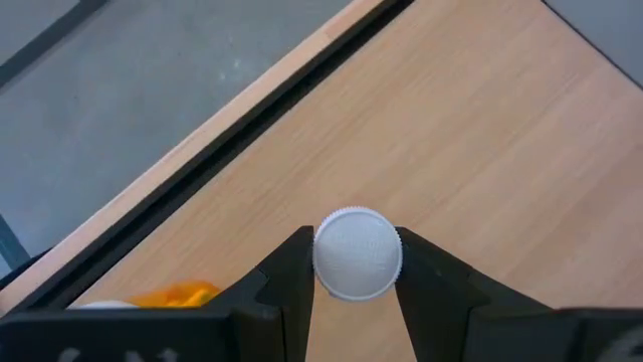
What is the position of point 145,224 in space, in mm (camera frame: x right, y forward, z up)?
(-106, 191, -24)

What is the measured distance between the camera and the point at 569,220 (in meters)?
0.16

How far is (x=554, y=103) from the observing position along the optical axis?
0.16m

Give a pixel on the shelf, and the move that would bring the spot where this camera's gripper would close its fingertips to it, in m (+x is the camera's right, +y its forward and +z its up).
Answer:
[482,151], offset (0.069, 0.052, 0.035)

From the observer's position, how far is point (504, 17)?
0.17 meters

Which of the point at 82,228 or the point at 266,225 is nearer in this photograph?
the point at 266,225

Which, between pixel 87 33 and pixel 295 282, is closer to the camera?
pixel 295 282

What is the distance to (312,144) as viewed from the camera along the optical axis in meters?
0.17

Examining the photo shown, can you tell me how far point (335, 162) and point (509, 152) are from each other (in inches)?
3.44

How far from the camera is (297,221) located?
0.536 feet

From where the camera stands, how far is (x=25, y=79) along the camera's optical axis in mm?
1186

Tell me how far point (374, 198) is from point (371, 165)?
1.7cm

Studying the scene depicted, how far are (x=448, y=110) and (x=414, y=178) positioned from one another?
40 mm

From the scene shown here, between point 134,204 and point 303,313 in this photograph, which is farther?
point 134,204

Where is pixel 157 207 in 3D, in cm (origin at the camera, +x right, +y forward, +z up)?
(-10.0, 19.4, -1.4)

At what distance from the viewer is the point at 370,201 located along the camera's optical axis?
16.2 centimetres

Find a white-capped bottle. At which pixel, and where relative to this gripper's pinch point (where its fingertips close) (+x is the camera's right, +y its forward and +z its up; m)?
(358,254), offset (-0.001, -0.017, -0.001)

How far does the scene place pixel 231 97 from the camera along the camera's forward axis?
1.12 m

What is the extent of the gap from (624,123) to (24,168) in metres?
1.57
